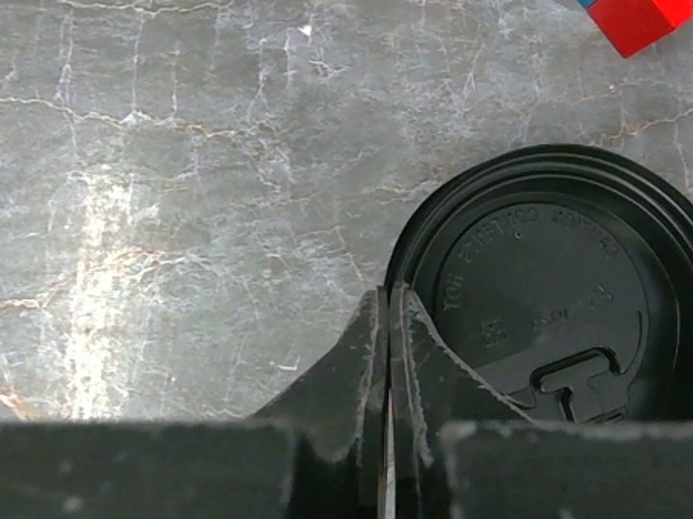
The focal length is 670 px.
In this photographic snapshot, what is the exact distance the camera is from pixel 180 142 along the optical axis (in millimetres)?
192

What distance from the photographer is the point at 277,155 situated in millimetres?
192

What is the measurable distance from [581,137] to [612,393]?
0.075 m

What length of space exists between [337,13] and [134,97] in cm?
6.3

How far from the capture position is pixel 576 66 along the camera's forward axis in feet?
0.626

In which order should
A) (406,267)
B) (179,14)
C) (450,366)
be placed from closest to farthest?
(450,366) < (406,267) < (179,14)

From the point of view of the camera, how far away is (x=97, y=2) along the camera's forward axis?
0.191m

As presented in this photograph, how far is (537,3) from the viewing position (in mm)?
190

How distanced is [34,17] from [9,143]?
0.036m

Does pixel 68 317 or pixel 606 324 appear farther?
pixel 68 317

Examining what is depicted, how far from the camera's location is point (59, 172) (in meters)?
0.193

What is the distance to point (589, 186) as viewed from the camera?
16.5 centimetres

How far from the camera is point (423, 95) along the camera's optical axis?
191 mm

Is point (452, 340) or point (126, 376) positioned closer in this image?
point (452, 340)

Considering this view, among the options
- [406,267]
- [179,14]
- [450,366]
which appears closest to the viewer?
[450,366]

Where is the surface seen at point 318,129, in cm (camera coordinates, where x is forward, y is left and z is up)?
(19.2, 0.8, 3.8)

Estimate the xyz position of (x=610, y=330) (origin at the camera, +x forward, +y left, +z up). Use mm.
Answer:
(170, -69, -19)

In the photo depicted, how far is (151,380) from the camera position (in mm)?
196

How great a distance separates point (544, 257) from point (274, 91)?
0.089 m

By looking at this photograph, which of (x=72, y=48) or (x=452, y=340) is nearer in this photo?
(x=452, y=340)

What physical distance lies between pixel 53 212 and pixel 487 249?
0.122 meters

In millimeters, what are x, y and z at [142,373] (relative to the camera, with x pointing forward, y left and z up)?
(196, 58, -32)

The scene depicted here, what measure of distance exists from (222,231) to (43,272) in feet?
0.168
